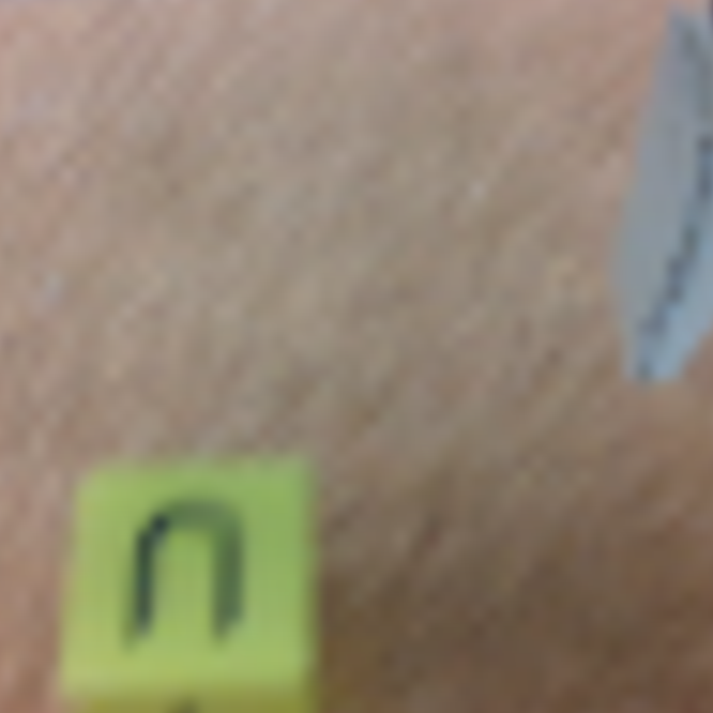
is there a yellow cube here

Yes

If you stretched a string from pixel (x=265, y=508) straight to pixel (x=523, y=371), how long would it be? Use cm.

7.3

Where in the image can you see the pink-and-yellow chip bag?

Not in frame

